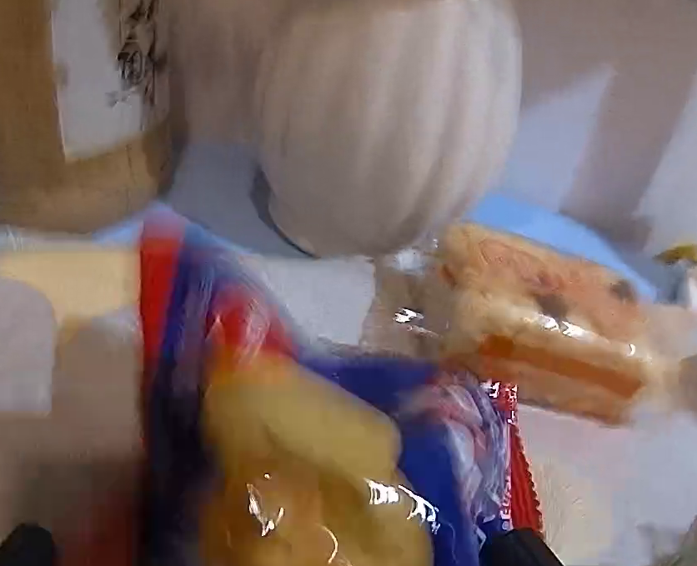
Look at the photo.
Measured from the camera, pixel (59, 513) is 8.6 cm away.
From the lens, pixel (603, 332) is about 13.0 cm away.
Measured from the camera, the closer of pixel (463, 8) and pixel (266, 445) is pixel (266, 445).
